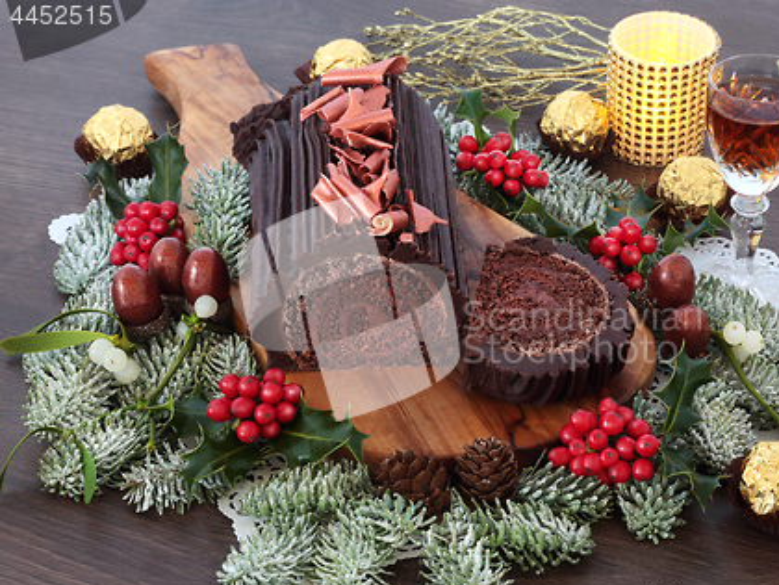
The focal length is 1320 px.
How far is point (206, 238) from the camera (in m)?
0.560
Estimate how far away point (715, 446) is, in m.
0.491
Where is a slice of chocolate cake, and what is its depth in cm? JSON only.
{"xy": [544, 324], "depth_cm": 51.1}
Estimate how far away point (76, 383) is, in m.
0.516
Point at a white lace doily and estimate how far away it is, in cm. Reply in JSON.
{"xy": [765, 268], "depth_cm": 57.8}
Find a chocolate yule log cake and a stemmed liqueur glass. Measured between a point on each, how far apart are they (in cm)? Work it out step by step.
Chocolate yule log cake: pixel (351, 192), depth: about 52.2 cm
Stemmed liqueur glass: pixel (755, 143), depth: about 52.9 cm
Difference in the image plane: about 16.3 cm
Depth difference = 52.9 - 52.2 = 0.7 cm
Straight-line distance = sqrt(difference in the image plane^2 + depth difference^2) = sqrt(16.3^2 + 0.7^2) = 16.3 cm
